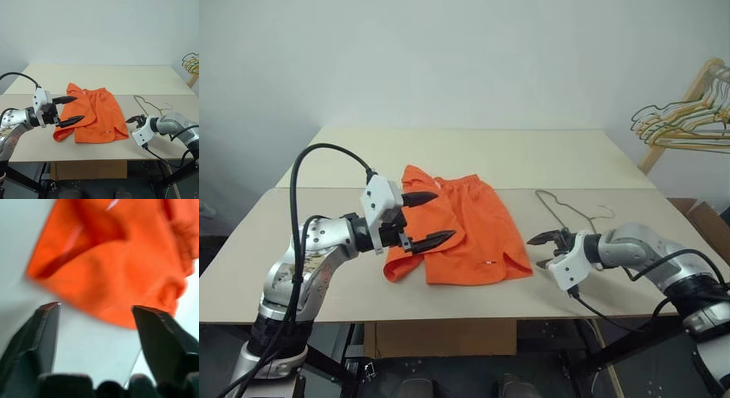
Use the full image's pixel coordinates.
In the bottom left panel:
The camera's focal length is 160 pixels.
(1) How much is the distance from the spot at pixel column 130, row 380 to the spot at pixel column 156, row 300 (meters)? Roughly is fine. Just the number.
Solution: 0.21
(2) How much depth separates the spot at pixel column 142, row 345 from the spot at pixel column 163, row 226 (meters)? Roughly is fine. Just the number.
Solution: 0.08
(3) Could you tell me how far apart the spot at pixel column 169, row 304 and the spot at pixel column 165, row 230 really are (meters)? Roughly is fine. Just the number.
Solution: 0.14
